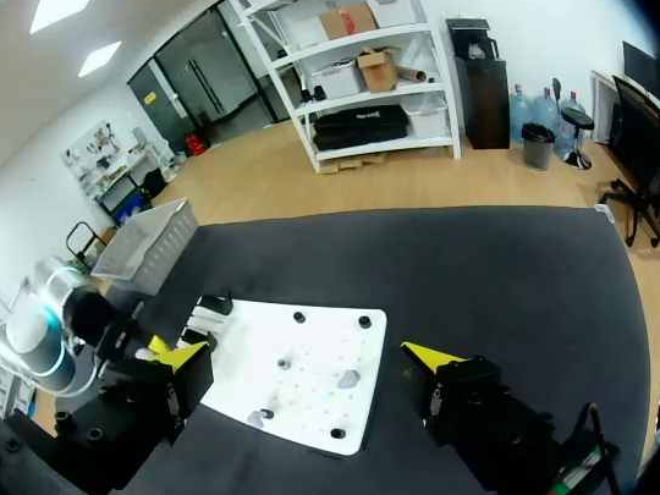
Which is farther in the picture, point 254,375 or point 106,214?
point 106,214

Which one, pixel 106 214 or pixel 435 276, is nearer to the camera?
pixel 435 276

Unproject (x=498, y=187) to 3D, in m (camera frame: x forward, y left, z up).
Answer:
(1.342, -1.053, 0.381)

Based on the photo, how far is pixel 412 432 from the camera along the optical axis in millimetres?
183

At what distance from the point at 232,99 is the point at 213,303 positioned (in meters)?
4.119

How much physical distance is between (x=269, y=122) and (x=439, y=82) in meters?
2.911

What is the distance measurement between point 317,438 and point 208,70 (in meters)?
4.424

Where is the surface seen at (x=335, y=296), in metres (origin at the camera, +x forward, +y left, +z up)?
(0.318, -0.007, -0.061)

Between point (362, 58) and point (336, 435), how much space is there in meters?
1.684

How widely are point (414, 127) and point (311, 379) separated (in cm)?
179.9

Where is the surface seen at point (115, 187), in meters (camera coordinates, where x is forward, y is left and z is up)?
(2.795, 3.159, 0.940)

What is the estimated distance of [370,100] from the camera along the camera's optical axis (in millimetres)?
1896

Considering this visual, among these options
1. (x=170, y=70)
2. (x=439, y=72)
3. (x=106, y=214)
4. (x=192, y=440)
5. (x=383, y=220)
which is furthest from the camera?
(x=170, y=70)

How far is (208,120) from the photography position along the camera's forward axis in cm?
367.1

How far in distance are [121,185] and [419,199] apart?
3.984 metres

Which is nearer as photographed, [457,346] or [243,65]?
[457,346]

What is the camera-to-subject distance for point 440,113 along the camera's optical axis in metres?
1.482

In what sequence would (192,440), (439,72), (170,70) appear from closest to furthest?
1. (192,440)
2. (439,72)
3. (170,70)

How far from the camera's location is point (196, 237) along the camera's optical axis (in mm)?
548

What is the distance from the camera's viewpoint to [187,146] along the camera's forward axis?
3975 mm

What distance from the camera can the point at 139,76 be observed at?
2802 mm

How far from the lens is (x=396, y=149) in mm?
1958

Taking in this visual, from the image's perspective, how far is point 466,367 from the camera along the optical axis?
0.072 meters
